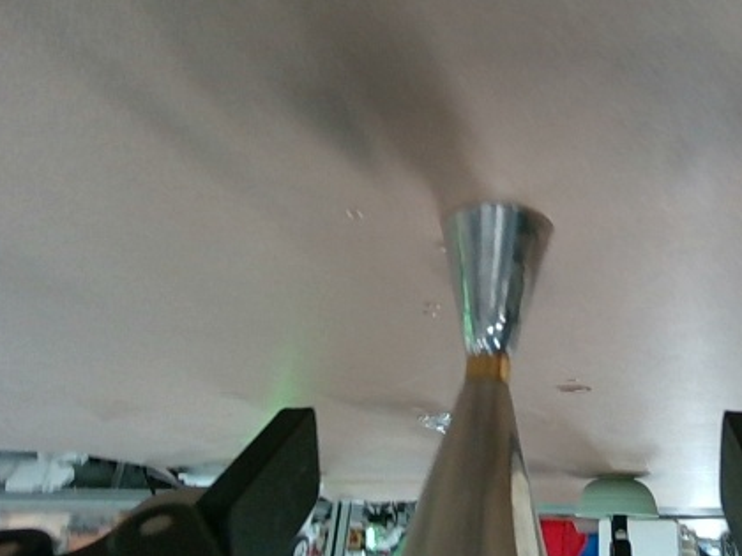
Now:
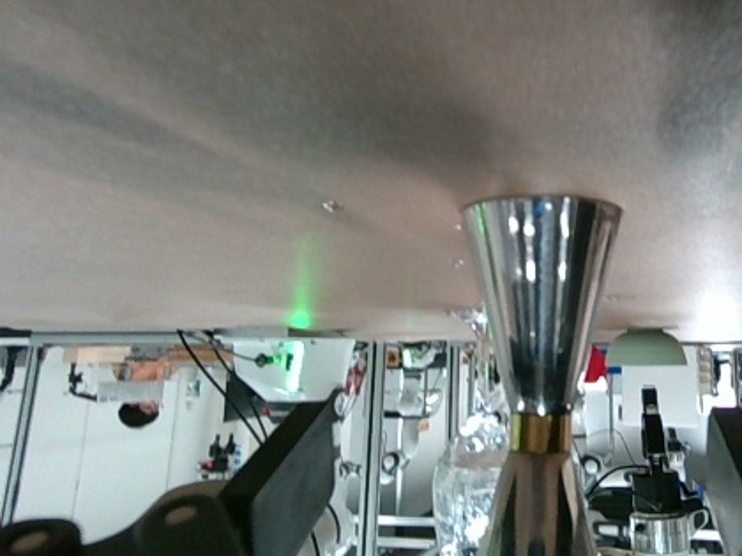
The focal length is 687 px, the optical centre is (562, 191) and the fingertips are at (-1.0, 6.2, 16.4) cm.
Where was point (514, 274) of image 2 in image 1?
[476, 266]
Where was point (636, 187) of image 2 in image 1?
[568, 199]
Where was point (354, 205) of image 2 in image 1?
[347, 213]
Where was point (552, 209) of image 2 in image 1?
[503, 212]
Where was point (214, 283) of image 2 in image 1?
[202, 357]
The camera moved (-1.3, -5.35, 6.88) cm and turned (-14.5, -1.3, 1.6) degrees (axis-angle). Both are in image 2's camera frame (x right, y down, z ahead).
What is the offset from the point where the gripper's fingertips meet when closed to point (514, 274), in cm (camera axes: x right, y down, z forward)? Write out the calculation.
Match in image 1: (476, 266)
Lens distortion: small
Without the rotation = (476, 266) rotated by (14.5, 1.3, -1.6) degrees = (491, 93)
Disparity in y = 93 - 274 = -181 px
Pixels from centre = 93 - 191 = -98 px
Depth = (focal length * move down - pixels from centre * move ahead) / disparity = (687 * (-5.35) - (-98) * 6.88) / (-181) = (-3675.45 - (-674.24)) / (-181) = -3001.21 / (-181) = 16.6 cm
Right of the camera = (x - centre x) * depth / focal length = (514 - 562) * 16.6 / 687 = -1.2 cm
Down from the camera = (y - centre y) * depth / focal length = (274 - 191) * 16.6 / 687 = 2.0 cm
Offset = (right, down, depth) - fingertips = (-1.2, 2.0, 16.6) - (-1.0, 6.2, 16.4) = (-0.2, -4.2, 0.2) cm
Between the fingers? no
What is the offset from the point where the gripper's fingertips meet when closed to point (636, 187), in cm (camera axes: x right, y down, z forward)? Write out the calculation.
Match in image 1: (568, 199)
Lens distortion: small
Without the rotation = (568, 199) rotated by (14.5, 1.3, -1.6) degrees = (582, 21)
Disparity in y = 21 - 187 = -166 px
Pixels from centre = 21 - 191 = -170 px
Depth = (focal length * move down - pixels from centre * move ahead) / disparity = (687 * (-5.35) - (-170) * 6.88) / (-166) = (-3675.45 - (-1169.6)) / (-166) = -2505.85 / (-166) = 15.1 cm
Right of the camera = (x - centre x) * depth / focal length = (636 - 562) * 15.1 / 687 = 1.6 cm
Down from the camera = (y - centre y) * depth / focal length = (187 - 191) * 15.1 / 687 = -0.1 cm
Offset = (right, down, depth) - fingertips = (1.6, -0.1, 15.1) - (-1.0, 6.2, 16.4) = (2.6, -6.3, -1.3) cm
Between the fingers? no
